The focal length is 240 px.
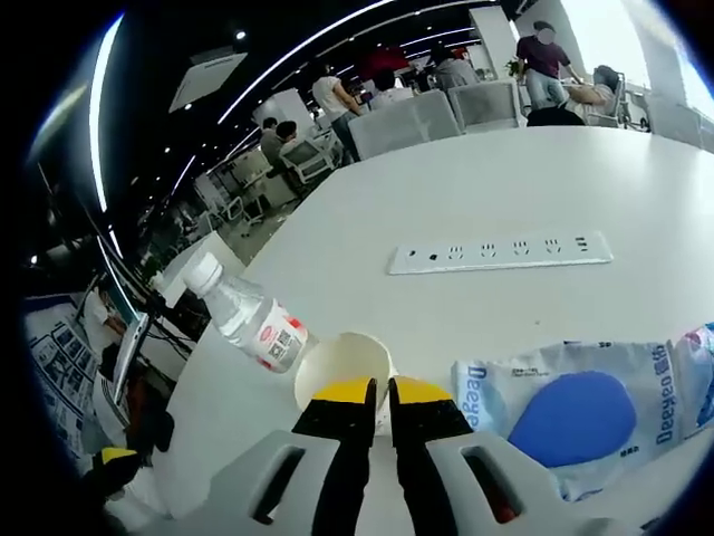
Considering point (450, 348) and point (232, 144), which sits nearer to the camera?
point (450, 348)

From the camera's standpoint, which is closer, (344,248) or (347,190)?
(344,248)

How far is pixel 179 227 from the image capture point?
391.1cm

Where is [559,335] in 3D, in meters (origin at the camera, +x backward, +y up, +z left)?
(-0.167, -0.057, -0.170)

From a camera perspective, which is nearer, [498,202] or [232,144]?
[498,202]

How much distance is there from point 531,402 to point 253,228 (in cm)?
467.2

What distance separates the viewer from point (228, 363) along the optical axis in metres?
0.339

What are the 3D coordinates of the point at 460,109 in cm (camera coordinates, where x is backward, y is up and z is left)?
(-113.7, 100.7, -51.2)

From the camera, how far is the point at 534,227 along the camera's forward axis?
0.270 meters

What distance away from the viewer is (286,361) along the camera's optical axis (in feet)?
0.609

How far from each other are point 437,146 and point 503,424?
2.438ft

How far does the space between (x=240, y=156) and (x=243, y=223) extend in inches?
67.75

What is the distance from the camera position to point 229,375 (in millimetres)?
316

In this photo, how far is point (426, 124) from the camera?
839 millimetres

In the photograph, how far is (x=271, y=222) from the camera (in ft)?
12.155

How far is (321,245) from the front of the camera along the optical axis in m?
0.482

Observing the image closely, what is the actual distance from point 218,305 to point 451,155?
626mm
